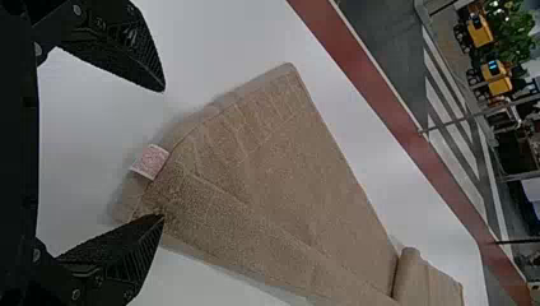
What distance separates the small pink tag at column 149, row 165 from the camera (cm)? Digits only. 23.8
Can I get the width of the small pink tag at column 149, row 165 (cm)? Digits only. 2.0
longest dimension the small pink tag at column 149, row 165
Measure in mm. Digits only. 29
